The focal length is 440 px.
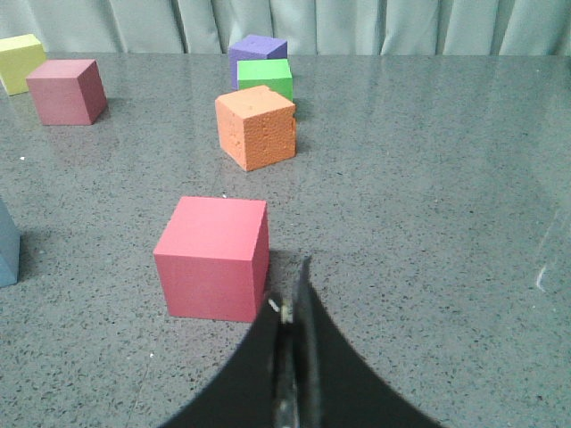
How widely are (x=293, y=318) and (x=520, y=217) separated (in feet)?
1.15

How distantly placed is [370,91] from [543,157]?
0.765 feet

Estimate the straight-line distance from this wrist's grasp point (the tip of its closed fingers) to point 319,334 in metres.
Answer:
0.03

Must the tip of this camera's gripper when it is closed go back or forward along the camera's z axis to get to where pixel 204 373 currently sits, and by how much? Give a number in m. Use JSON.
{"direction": "forward", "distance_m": 0.153}

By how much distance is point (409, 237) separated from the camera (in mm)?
364

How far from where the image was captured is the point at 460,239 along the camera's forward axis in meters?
0.36

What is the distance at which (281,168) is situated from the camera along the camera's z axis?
454mm

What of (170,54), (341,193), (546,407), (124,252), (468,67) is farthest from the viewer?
(170,54)

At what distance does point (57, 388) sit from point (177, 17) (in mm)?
611

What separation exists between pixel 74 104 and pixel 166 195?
0.656 ft

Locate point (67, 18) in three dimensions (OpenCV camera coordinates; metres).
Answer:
(-0.354, -0.305, 0.729)

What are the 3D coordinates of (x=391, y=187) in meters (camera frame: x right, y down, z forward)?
(0.104, -0.015, 0.421)

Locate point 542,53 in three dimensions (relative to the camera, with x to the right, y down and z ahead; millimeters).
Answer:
(413, -238, 703)

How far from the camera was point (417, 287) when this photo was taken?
321 millimetres

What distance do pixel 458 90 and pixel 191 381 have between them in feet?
1.69

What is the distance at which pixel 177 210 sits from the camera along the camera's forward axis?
0.30 m

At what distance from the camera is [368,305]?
309 mm

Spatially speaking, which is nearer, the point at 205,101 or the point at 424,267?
the point at 424,267

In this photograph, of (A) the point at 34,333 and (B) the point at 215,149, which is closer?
(A) the point at 34,333

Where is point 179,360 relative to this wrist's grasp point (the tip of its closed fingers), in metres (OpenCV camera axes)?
(-0.067, 0.066, 0.160)

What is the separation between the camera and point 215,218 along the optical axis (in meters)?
0.29

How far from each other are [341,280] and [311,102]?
318 mm

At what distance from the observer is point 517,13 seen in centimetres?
66.7

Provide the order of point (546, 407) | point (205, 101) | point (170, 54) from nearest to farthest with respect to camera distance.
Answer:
point (546, 407) < point (205, 101) < point (170, 54)

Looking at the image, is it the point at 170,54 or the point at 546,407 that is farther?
the point at 170,54

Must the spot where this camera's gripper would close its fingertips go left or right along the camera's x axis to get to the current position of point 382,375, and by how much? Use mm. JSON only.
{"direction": "right", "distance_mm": 57}

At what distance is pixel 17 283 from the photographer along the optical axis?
33.3 cm
